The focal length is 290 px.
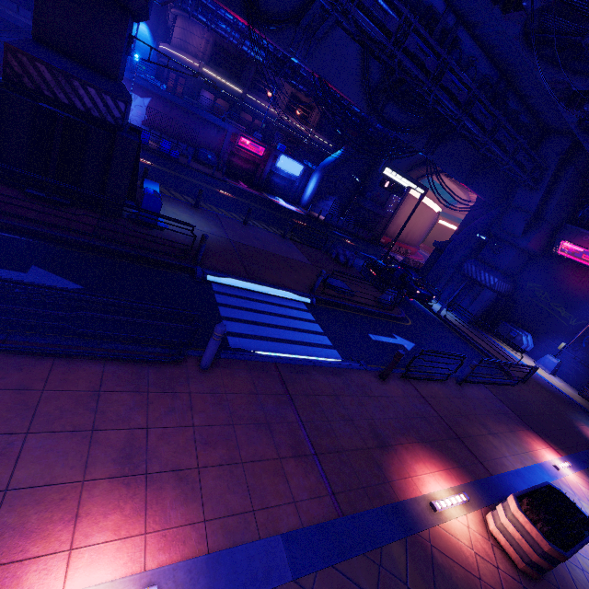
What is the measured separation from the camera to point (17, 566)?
2.81 metres

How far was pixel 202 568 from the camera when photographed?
338 cm

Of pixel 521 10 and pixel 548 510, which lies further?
pixel 521 10

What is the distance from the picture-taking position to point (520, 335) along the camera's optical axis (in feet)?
67.6

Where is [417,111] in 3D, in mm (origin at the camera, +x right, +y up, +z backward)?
(7170, 10662, -17188)

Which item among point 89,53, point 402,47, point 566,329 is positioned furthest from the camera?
point 566,329

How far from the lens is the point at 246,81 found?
34844 millimetres

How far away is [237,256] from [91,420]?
896 cm

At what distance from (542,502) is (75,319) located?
1016 cm

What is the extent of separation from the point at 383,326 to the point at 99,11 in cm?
1468

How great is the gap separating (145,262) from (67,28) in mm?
6970

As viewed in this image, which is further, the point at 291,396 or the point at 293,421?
the point at 291,396

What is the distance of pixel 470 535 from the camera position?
547 cm

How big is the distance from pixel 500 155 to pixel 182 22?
3482 cm

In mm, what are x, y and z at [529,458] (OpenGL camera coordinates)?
(7061, -4933, -8844)

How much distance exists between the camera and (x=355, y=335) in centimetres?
1141

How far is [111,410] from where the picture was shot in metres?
4.49

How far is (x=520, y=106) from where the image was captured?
55.0 feet

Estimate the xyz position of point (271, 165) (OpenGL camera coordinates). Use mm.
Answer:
(-2711, 15546, -35406)

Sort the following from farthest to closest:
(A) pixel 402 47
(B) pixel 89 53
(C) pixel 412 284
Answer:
1. (C) pixel 412 284
2. (A) pixel 402 47
3. (B) pixel 89 53

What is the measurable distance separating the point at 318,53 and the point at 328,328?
1292cm

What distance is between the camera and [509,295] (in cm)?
2316

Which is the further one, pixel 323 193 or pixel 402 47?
pixel 323 193
